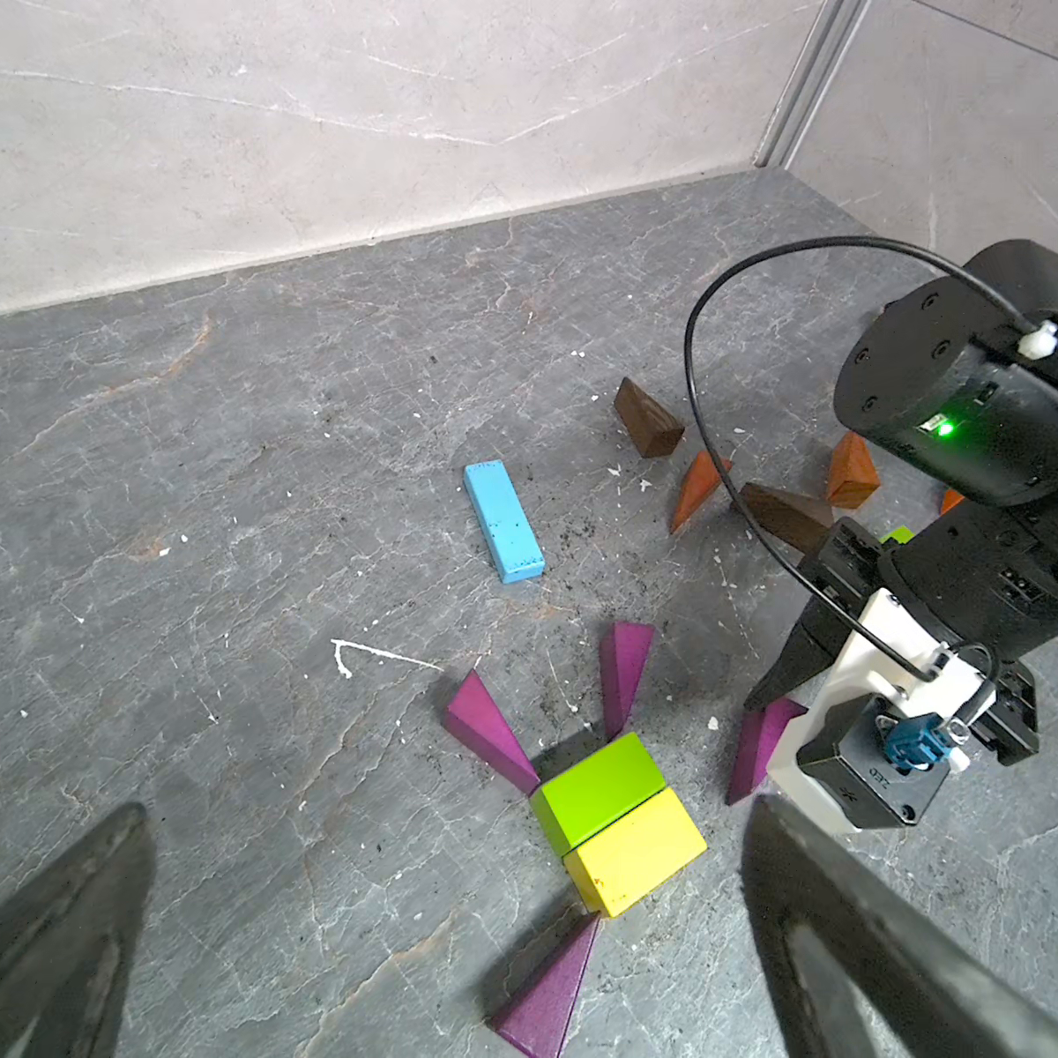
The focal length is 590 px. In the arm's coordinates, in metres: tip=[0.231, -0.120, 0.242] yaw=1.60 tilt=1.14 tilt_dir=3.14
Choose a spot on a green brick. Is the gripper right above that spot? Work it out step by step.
Green brick: at (612, 780)
Spot straight below the gripper: (411, 949)
Error right in the image ≈ 0.098 m
Error up in the image ≈ 0.064 m
Image right, in the arm's axes = (cos(yaw), sin(yaw)) = (cos(1.60), sin(1.60)) = (-0.029, 1.000)
Image up, in the arm's axes = (-sin(yaw), cos(yaw)) = (-1.000, -0.029)
Move = error right × image right + error up × image up = 0.098 × (-0.029, 1.000) + 0.064 × (-1.000, -0.029) = (-0.067, 0.096) m
Target = tip + move = (0.231, -0.120) + (-0.067, 0.096) = (0.164, -0.024) m
Distance to move = √((-0.067)² + 0.096²) = 0.117 m
Lined up (within 0.02 m)? 0.117 ≥ 0.02, so no
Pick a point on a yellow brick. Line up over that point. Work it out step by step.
Yellow brick: at (641, 850)
Spot straight below the gripper: (411, 949)
Error right in the image ≈ 0.108 m
Error up in the image ≈ 0.035 m
Image right, in the arm's axes = (cos(yaw), sin(yaw)) = (cos(1.60), sin(1.60)) = (-0.029, 1.000)
Image up, in the arm's axes = (-sin(yaw), cos(yaw)) = (-1.000, -0.029)
Move = error right × image right + error up × image up = 0.108 × (-0.029, 1.000) + 0.035 × (-1.000, -0.029) = (-0.038, 0.107) m
Target = tip + move = (0.231, -0.120) + (-0.038, 0.107) = (0.193, -0.013) m
Distance to move = √((-0.038)² + 0.107²) = 0.114 m
Lined up already (within 0.02 m)? 0.114 ≥ 0.02, so no
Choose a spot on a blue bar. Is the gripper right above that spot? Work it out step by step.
Blue bar: at (512, 541)
Spot straight below the gripper: (411, 949)
Error right in the image ≈ 0.058 m
Error up in the image ≈ 0.206 m
Image right, in the arm's axes = (cos(yaw), sin(yaw)) = (cos(1.60), sin(1.60)) = (-0.029, 1.000)
Image up, in the arm's axes = (-sin(yaw), cos(yaw)) = (-1.000, -0.029)
Move = error right × image right + error up × image up = 0.058 × (-0.029, 1.000) + 0.206 × (-1.000, -0.029) = (-0.208, 0.052) m
Target = tip + move = (0.231, -0.120) + (-0.208, 0.052) = (0.023, -0.068) m
Distance to move = √((-0.208)² + 0.052²) = 0.214 m
Lined up (within 0.02 m)? 0.214 ≥ 0.02, so no
